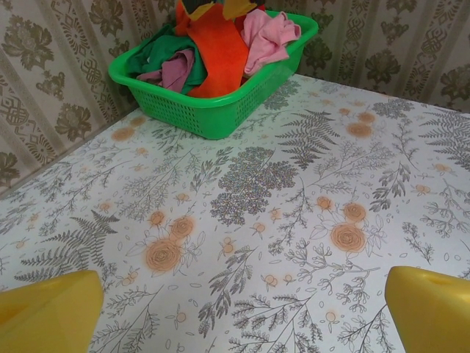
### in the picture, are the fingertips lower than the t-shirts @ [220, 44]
Yes.

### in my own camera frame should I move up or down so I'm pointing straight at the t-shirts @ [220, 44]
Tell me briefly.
Needs to go up.

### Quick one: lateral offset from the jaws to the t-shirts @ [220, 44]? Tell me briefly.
Around 2.9 cm to the left.

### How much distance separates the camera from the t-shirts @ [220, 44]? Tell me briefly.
The t-shirts @ [220, 44] sits about 43.2 cm away.

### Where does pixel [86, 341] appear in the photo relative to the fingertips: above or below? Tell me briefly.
Pixel [86, 341] appears below the fingertips in the photo.

